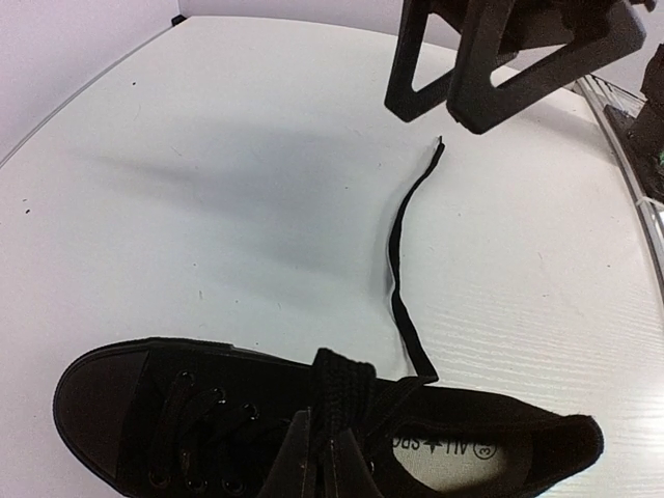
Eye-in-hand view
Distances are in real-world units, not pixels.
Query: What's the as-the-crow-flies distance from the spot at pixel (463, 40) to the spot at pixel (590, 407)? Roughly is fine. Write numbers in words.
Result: Two hundred thirty-one millimetres.
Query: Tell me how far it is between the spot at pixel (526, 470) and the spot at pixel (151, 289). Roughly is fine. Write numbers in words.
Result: Two hundred forty-three millimetres.
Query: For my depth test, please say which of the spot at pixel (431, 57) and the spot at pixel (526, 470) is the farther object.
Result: The spot at pixel (431, 57).
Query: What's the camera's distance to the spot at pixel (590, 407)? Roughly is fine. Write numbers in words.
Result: One hundred sixty-nine millimetres.
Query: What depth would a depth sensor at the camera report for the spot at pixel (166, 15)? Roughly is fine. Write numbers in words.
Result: Five hundred thirty-five millimetres.
